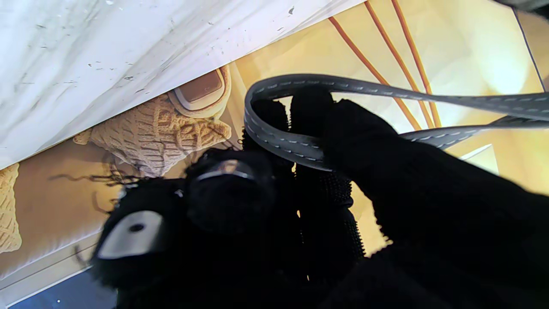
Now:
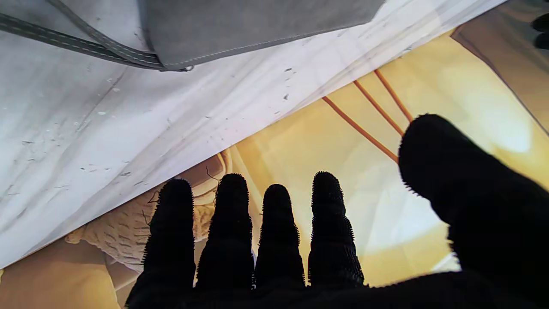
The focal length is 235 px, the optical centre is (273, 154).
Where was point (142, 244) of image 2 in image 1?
[147, 149]
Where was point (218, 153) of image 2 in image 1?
[218, 69]
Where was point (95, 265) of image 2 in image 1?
[105, 164]
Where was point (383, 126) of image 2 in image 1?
[384, 55]
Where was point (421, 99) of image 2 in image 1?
[428, 30]
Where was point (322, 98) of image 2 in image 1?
[329, 19]
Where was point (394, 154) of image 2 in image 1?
[389, 85]
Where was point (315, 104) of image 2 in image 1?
[320, 24]
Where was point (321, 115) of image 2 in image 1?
[325, 36]
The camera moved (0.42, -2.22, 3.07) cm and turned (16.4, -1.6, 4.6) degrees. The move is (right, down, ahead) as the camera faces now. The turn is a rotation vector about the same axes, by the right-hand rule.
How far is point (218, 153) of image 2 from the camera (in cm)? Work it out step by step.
Match in image 1: (218, 69)
Lens distortion: small
With the camera's turn undone = (218, 69) rotated by (-16.4, 1.6, -4.6) degrees = (224, 144)
Parallax in y = 144 − 153 = -9 px, too small to triangulate
Depth by eye ≈ 50.0 cm
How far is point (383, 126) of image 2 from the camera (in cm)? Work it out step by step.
Match in image 1: (384, 55)
Lens distortion: small
With the camera's turn undone = (384, 55) rotated by (-16.4, 1.6, -4.6) degrees = (378, 119)
Parallax in y = 119 − 126 = -7 px, too small to triangulate
Depth by eye ≈ 50.5 cm
